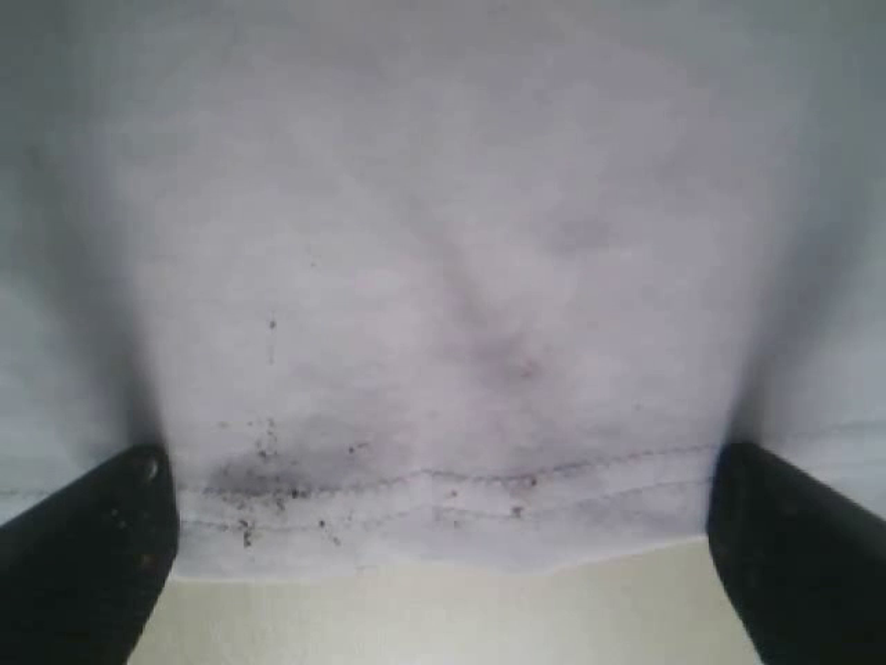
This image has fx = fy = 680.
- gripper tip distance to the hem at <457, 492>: 0.3 cm.
